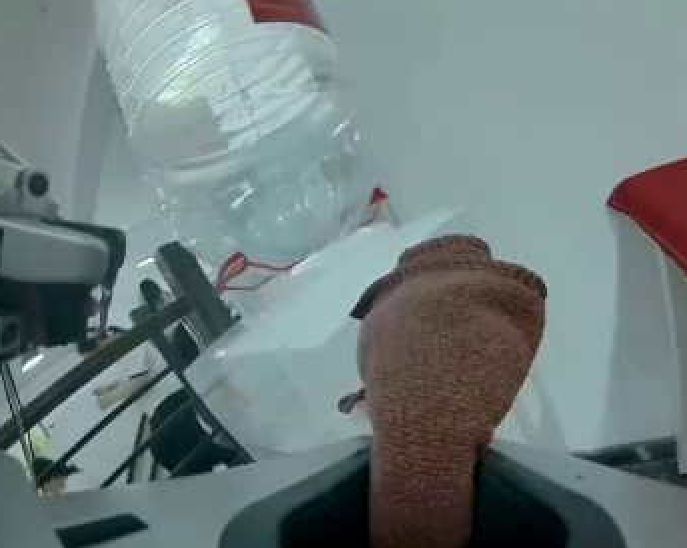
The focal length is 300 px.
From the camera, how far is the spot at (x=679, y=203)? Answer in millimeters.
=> Depth: 183 millimeters.
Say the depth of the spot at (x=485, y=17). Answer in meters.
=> The camera is 0.368 meters from the spot at (x=485, y=17).
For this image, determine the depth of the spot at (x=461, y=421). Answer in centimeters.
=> It's about 6.4 centimeters away.
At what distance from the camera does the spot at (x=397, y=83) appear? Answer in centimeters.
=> Estimated at 49.8 centimeters.
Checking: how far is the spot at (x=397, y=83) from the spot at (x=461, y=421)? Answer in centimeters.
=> Around 58.4 centimeters, point to point.
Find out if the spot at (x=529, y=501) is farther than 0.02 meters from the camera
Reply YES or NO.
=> YES
